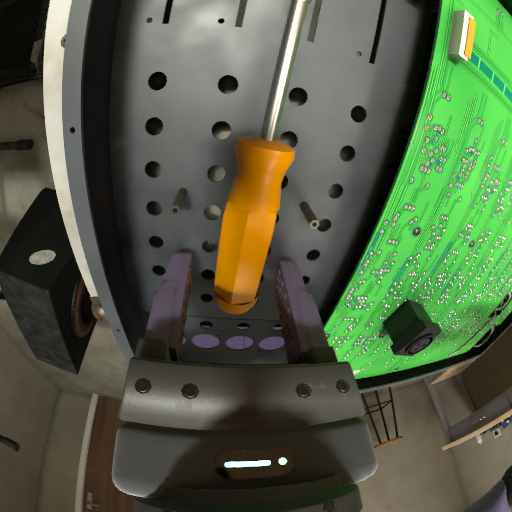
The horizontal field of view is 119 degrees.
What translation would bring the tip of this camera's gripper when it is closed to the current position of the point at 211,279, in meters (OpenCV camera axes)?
(-0.015, 0.007, 0.012)

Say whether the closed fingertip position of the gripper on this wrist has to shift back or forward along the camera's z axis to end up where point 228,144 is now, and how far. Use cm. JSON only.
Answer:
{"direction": "back", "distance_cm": 3.3}

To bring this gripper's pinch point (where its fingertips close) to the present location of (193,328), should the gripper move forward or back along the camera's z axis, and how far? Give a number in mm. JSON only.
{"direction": "forward", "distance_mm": 55}

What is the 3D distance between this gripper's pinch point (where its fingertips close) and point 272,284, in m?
0.031

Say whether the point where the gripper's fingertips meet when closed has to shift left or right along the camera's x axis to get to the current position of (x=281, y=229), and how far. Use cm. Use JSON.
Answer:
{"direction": "right", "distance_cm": 2.4}

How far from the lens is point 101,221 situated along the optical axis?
9.4 centimetres

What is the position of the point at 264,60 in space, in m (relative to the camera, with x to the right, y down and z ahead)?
(0.003, -0.077, 0.076)

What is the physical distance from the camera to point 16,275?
352mm

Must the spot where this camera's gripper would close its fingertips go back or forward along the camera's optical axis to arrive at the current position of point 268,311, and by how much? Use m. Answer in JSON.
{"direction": "forward", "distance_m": 0.035}

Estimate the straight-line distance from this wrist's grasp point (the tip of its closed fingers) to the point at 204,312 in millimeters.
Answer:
49

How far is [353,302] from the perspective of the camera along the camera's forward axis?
0.136 metres

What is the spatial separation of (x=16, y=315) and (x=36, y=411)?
6.124 feet

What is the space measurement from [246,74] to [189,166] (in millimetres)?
47

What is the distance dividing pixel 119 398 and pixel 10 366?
99.7 cm

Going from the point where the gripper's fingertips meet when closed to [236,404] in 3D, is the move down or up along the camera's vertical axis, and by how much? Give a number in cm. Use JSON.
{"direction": "down", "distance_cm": 3.2}

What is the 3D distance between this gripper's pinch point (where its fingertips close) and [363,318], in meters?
0.090

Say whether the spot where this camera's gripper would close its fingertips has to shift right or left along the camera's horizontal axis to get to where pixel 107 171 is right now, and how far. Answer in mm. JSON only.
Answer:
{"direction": "left", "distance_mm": 55}

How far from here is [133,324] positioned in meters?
0.150

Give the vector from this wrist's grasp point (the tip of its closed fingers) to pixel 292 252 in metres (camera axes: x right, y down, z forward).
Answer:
(0.031, -0.009, 0.006)

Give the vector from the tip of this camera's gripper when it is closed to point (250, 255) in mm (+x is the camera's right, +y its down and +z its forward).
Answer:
(9, -7, -24)
